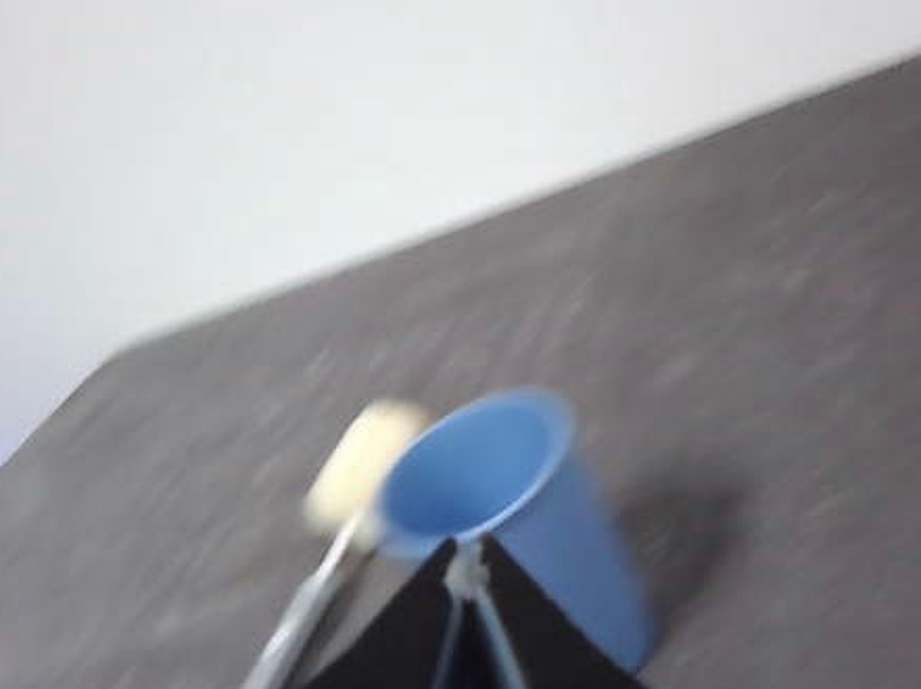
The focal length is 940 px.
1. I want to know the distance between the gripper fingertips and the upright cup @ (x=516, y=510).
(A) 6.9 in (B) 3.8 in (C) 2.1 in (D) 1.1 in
A
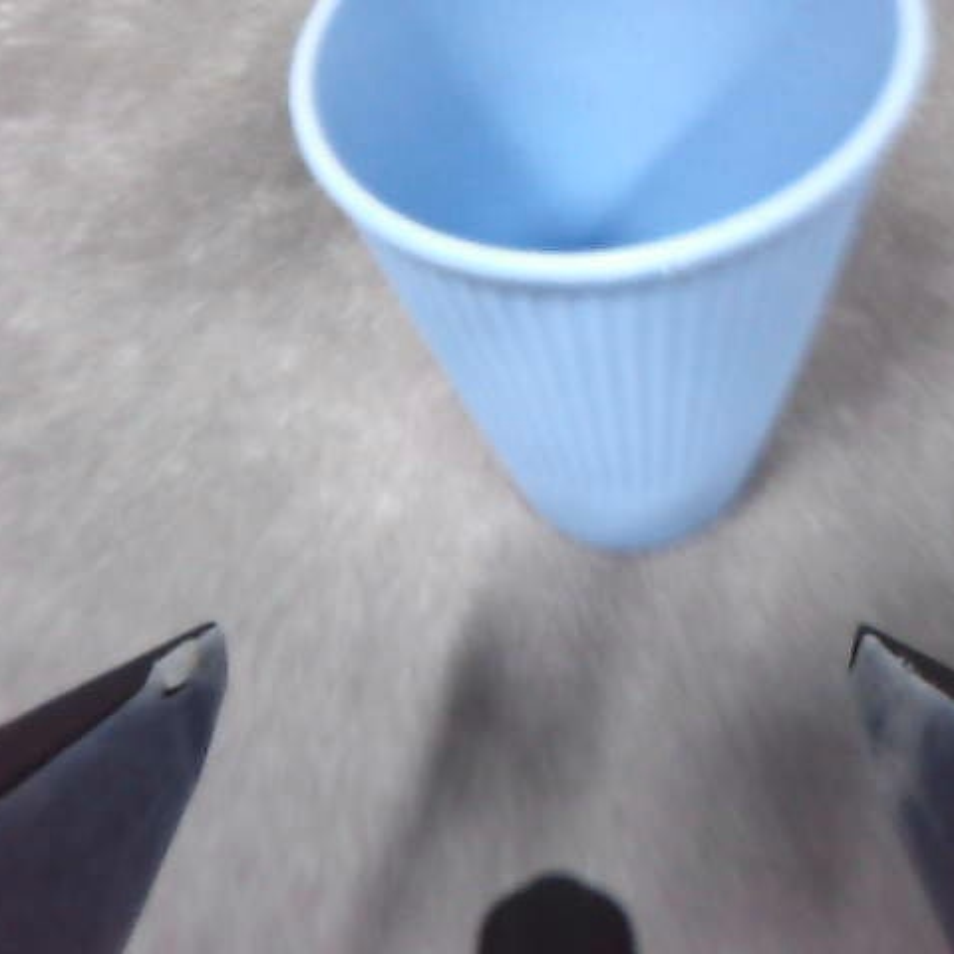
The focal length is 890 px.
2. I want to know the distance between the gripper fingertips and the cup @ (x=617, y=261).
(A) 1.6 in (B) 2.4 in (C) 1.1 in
B
